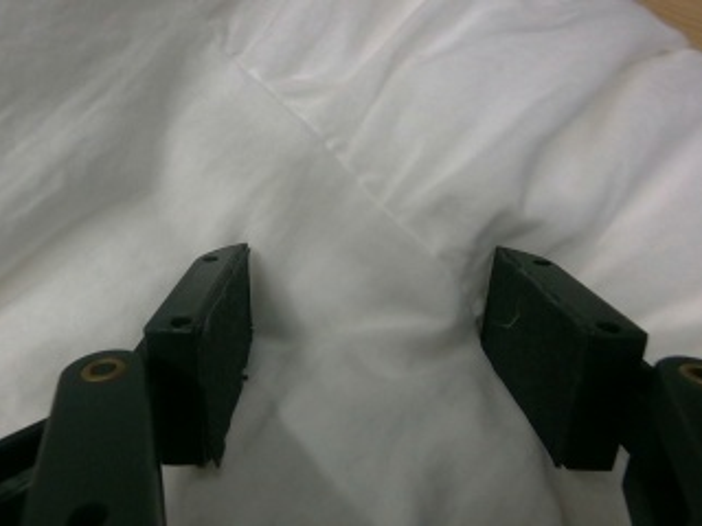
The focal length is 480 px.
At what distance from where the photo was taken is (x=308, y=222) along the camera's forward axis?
0.128 m

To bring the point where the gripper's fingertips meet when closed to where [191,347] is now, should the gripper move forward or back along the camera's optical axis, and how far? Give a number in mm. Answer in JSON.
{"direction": "back", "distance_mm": 42}

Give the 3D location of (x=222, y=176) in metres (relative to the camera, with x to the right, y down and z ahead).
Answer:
(-0.039, -0.026, 0.144)

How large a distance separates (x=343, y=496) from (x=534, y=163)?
0.099m

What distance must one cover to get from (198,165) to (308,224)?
0.048 m

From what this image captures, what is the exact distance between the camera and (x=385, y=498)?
9.0cm

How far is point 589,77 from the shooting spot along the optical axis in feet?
0.513

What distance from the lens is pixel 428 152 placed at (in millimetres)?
138

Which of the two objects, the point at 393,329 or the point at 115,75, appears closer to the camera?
the point at 393,329

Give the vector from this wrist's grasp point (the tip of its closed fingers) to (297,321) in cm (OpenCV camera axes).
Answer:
(-1.5, 0.6, 0.3)

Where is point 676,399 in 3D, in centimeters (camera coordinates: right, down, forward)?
(4.2, 1.8, 6.3)

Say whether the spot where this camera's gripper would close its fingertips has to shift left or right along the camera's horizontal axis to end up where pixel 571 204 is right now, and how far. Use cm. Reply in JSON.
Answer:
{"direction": "right", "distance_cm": 5.5}

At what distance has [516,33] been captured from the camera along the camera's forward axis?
0.173 metres

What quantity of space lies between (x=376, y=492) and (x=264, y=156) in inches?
3.88

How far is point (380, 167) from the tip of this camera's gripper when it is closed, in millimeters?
45

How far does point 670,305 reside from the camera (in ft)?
0.361

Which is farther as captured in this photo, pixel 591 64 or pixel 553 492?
pixel 591 64

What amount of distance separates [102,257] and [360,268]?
73mm

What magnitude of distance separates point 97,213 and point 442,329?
110 millimetres

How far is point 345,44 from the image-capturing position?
173mm

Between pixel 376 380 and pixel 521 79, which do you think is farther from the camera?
pixel 521 79

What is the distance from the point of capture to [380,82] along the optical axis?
16.4 centimetres

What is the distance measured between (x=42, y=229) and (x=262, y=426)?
0.327 feet

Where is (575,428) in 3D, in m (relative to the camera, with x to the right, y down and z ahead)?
(0.035, 0.026, 0.077)

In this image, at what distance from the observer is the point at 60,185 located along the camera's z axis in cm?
14.5
